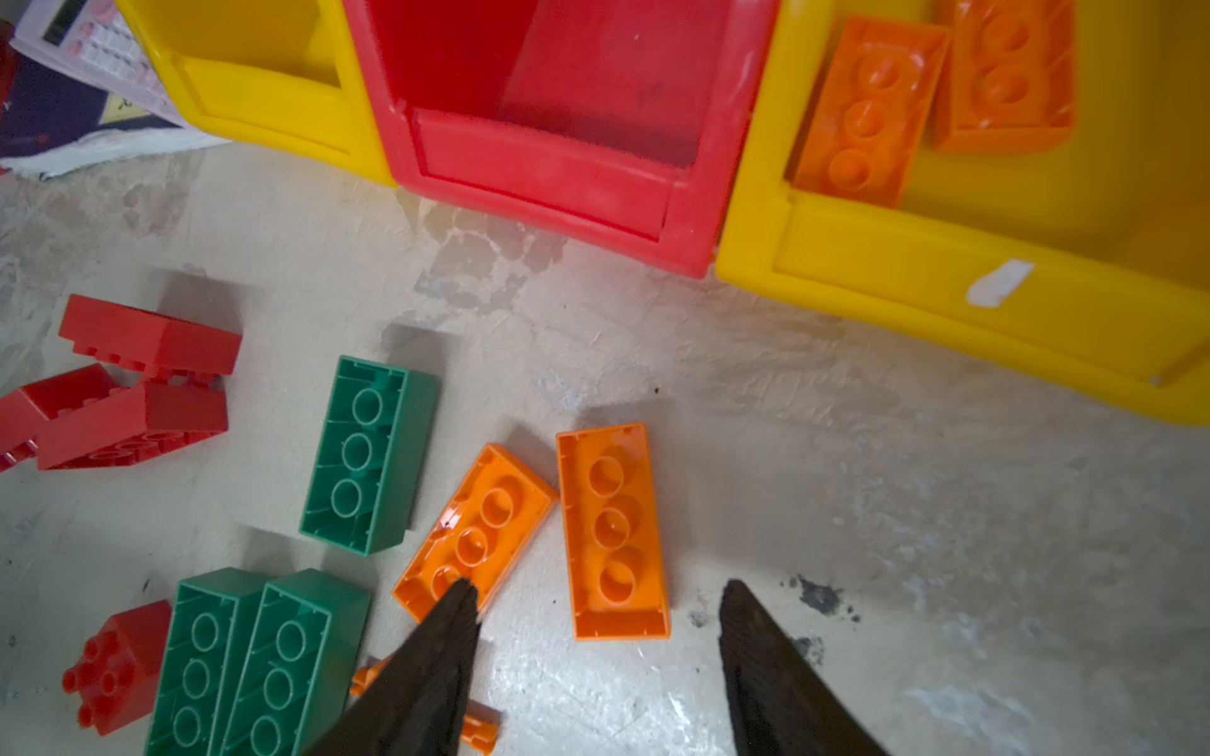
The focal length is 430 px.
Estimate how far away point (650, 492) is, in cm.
14.3
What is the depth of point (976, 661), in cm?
12.5
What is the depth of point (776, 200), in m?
0.105
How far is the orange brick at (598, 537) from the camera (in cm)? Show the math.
Actual size ≈ 3.2 cm
Edge pixels: (566, 541), (659, 530)
Size in pixels = √((659 − 566)² + (541 − 530)²) = 94 px
Distance from the camera = focal length × actual size ÷ size in pixels = 430 × 3.2 ÷ 94 = 14.6 cm
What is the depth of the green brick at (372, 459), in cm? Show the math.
Actual size ≈ 3.8 cm
Edge pixels: (318, 447), (420, 470)
Size in pixels = √((420 − 318)² + (470 − 447)²) = 105 px
Distance from the camera = focal length × actual size ÷ size in pixels = 430 × 3.8 ÷ 105 = 15.6 cm
